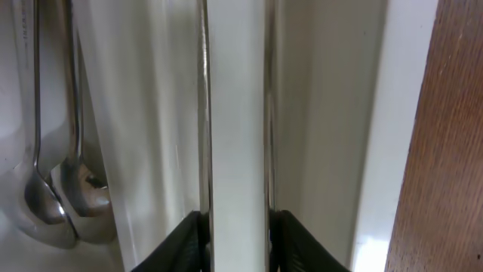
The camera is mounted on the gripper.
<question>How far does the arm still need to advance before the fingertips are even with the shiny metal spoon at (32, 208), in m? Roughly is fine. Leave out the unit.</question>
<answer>0.04</answer>
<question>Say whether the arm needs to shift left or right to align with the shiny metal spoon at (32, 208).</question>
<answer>left</answer>
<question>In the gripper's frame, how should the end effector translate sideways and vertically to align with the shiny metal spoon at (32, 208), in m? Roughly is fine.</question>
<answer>left by 0.12 / down by 0.03</answer>
